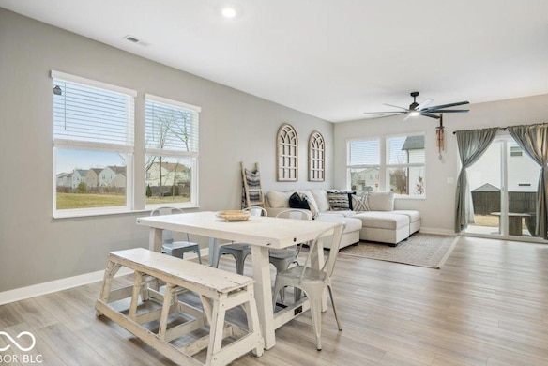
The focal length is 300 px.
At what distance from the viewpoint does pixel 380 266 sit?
13.4 feet

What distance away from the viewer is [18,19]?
9.06 ft

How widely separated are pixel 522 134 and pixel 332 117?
361cm

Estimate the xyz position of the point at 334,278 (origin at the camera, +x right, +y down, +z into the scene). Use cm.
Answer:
(69, 109, 352)

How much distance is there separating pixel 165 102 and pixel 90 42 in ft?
3.41

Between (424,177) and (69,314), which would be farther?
(424,177)

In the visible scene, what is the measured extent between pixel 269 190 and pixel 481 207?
4.25m

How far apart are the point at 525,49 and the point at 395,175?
151 inches

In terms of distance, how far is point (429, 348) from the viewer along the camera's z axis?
2060 millimetres

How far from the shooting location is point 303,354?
199 cm

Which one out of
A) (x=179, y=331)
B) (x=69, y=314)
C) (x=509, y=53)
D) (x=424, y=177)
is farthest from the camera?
(x=424, y=177)

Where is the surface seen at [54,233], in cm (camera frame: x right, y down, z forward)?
(-221, 50, 303)

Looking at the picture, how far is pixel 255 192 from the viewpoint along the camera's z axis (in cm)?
525

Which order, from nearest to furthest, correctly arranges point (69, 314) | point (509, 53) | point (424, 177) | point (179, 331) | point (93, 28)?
1. point (179, 331)
2. point (69, 314)
3. point (93, 28)
4. point (509, 53)
5. point (424, 177)

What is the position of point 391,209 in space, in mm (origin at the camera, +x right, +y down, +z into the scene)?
(2478, 558, 6451)

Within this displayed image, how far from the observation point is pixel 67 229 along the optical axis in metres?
3.11

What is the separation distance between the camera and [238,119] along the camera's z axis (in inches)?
201

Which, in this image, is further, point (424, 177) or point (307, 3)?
point (424, 177)

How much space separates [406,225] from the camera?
574cm

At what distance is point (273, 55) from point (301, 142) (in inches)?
124

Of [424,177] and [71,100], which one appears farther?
[424,177]

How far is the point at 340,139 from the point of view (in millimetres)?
7859

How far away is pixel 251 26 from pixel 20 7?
2094mm
